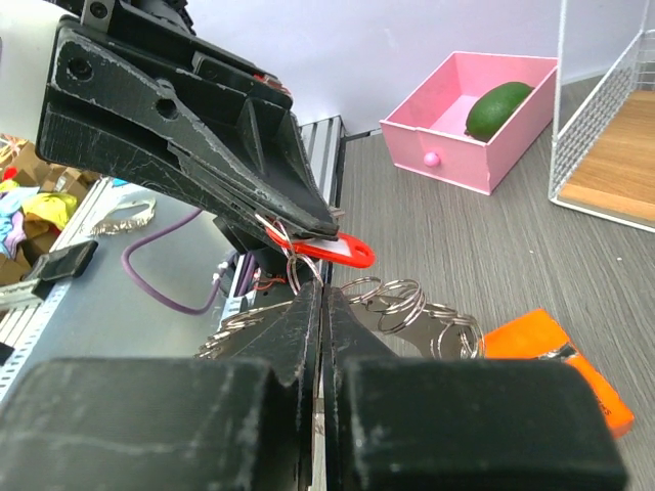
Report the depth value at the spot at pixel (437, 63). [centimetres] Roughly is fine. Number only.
60

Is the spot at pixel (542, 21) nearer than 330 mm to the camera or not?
nope

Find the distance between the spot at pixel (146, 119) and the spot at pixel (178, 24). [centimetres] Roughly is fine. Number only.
7

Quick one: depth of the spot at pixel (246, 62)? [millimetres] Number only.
193

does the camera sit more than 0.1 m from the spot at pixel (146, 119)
yep

